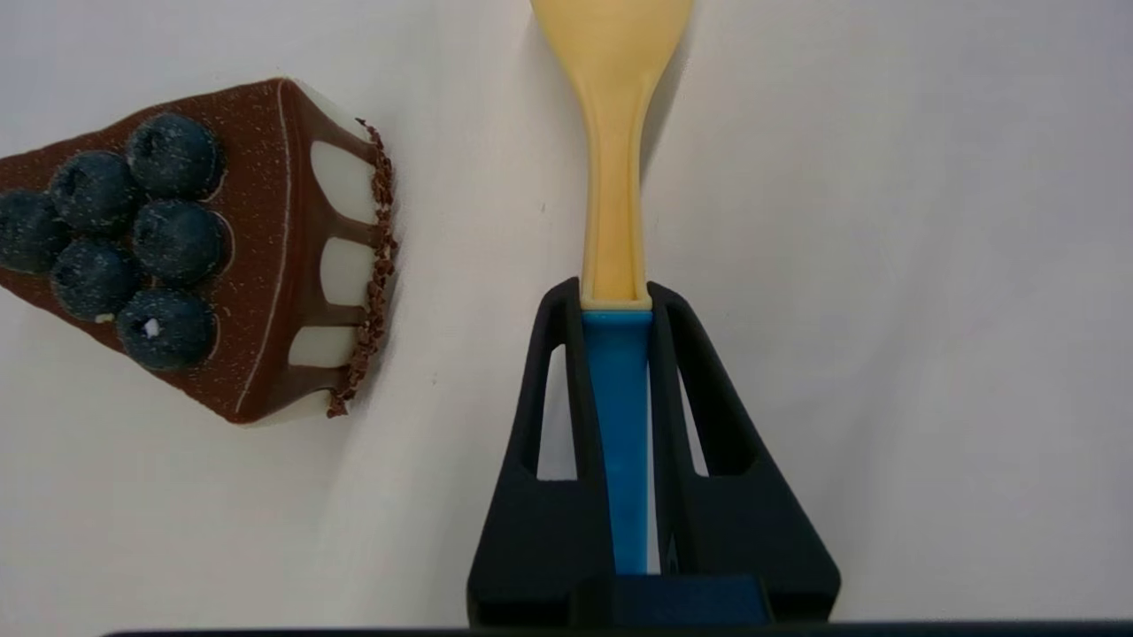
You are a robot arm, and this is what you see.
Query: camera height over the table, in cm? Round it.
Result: It's 16 centimetres up.
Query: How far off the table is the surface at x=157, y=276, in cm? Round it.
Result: It's 5 centimetres up.
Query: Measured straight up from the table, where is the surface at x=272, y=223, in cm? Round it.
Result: Its height is 4 centimetres.
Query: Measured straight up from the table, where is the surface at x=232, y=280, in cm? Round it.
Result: It's 5 centimetres up.
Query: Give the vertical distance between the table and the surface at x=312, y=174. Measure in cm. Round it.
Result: Its height is 4 centimetres.
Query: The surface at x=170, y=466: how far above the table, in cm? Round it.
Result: It's 0 centimetres up.
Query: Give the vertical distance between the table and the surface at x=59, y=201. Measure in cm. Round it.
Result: Its height is 5 centimetres.
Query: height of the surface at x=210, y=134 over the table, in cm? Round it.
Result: Its height is 5 centimetres.
